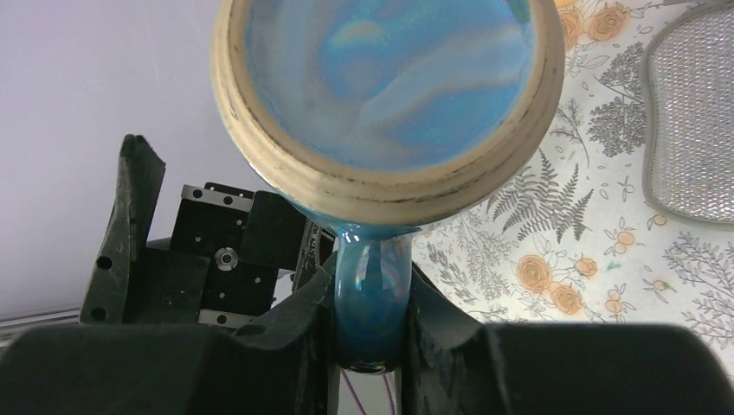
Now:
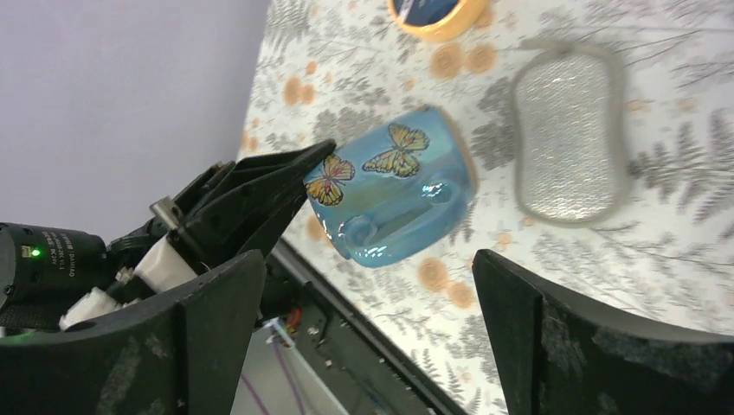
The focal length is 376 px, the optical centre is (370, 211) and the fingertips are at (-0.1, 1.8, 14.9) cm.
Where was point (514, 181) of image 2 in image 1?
[643, 170]
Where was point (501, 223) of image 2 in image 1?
[623, 220]
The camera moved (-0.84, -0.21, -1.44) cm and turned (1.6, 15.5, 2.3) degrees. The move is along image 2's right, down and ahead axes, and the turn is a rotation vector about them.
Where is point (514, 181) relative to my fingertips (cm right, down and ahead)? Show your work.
Same point in image 1: (643, 170)
Lens distortion: small
Without the rotation = (643, 170) rotated by (-1.6, -15.5, -2.3) degrees = (509, 178)
Parallax in x = 509 - 514 = -5 px, too small to triangulate
Depth by eye: about 35.4 cm
Right of the camera = (x - centre x) * depth / focal length = (514 - 370) * 35.4 / 376 = 13.6 cm
Down from the camera = (y - centre y) * depth / focal length = (181 - 211) * 35.4 / 376 = -2.8 cm
Offset = (right, down, depth) - fingertips = (13.6, -2.8, 35.4) - (-0.1, 1.8, 14.9) = (13.7, -4.6, 20.5) cm
Is that point where the fingertips would close? no
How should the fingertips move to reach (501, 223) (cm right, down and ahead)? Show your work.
Same point in image 1: (623, 220)
Lens distortion: small
Without the rotation = (623, 220) rotated by (-1.6, -15.5, -2.3) degrees = (496, 222)
Parallax in x = 496 - 501 = -5 px, too small to triangulate
Depth by eye: about 37.5 cm
Right of the camera = (x - centre x) * depth / focal length = (501 - 370) * 37.5 / 376 = 13.1 cm
Down from the camera = (y - centre y) * depth / focal length = (223 - 211) * 37.5 / 376 = 1.2 cm
Offset = (right, down, depth) - fingertips = (13.1, 1.2, 37.5) - (-0.1, 1.8, 14.9) = (13.2, -0.6, 22.6) cm
Is that point where the fingertips would close? no
